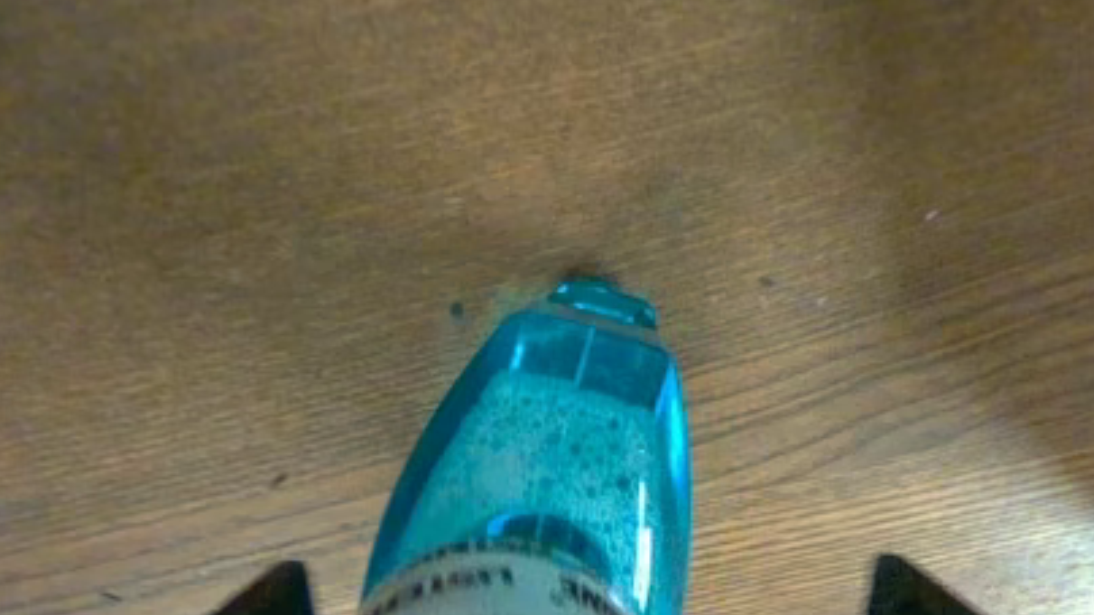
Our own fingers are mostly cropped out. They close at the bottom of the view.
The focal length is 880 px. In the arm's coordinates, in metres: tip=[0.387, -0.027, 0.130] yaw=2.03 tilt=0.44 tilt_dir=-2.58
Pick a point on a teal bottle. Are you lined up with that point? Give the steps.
Teal bottle: at (540, 470)
Where the gripper would land: (589, 605)
Offset right in the picture ≈ -0.006 m
Offset up in the picture ≈ 0.015 m
Picture right, in the arm's axes = (cos(yaw), sin(yaw)) = (cos(2.03), sin(2.03)) = (-0.443, 0.896)
Picture up, in the arm's axes = (-sin(yaw), cos(yaw)) = (-0.896, -0.443)
Move = offset right × picture right + offset up × picture up = -0.006 × (-0.443, 0.896) + 0.015 × (-0.896, -0.443) = (-0.011, -0.012) m
Target = tip + move = (0.387, -0.027) + (-0.011, -0.012) = (0.376, -0.039) m
Length of the move = √((-0.011)² + (-0.012)²) = 0.016 m
Lined up (within 0.02 m)? 0.016 < 0.02, so yes
